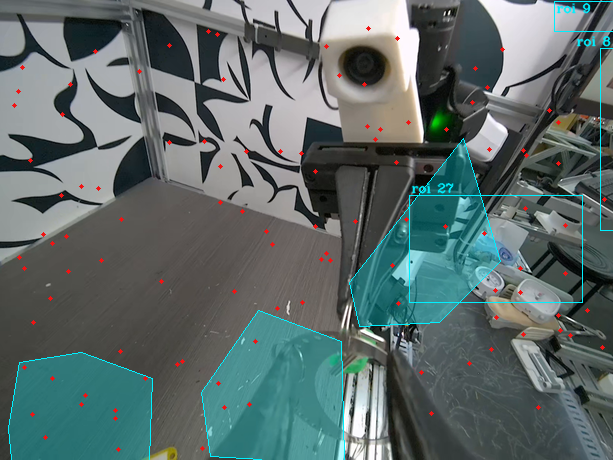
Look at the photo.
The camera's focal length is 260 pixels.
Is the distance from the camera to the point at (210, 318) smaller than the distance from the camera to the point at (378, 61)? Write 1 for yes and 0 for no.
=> 0
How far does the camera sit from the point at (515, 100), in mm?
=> The point at (515, 100) sits about 531 mm away.
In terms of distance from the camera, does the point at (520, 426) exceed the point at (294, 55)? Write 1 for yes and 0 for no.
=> 0
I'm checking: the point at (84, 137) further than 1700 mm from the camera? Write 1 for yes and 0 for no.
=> 0
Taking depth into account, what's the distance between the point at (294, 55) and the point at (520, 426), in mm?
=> Straight line: 883 mm.
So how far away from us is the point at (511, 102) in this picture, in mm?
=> It's roughly 523 mm from the lens.
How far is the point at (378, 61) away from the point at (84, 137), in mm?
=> ~836 mm
